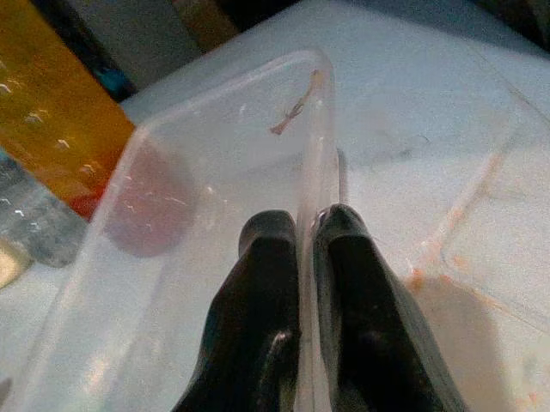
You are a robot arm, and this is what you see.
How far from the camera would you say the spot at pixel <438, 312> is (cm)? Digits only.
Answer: 11.2
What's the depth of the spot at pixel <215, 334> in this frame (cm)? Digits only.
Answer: 6.2
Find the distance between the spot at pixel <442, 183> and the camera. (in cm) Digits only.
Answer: 15.0
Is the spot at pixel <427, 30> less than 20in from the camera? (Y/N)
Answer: Y
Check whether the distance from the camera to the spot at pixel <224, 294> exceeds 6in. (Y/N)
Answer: N
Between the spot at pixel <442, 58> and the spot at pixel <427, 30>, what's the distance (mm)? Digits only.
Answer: 62
